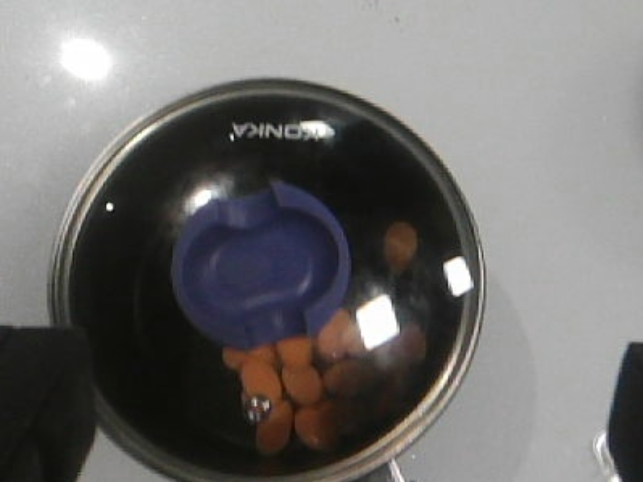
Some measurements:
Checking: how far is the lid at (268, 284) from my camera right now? I'd say 28.1 centimetres.
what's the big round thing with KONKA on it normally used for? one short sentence It's used for cooking food.
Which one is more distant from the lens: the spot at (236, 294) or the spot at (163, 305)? the spot at (163, 305)
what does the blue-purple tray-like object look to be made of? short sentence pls It looks like it's made of plastic.
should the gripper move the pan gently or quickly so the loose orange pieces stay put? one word Gently
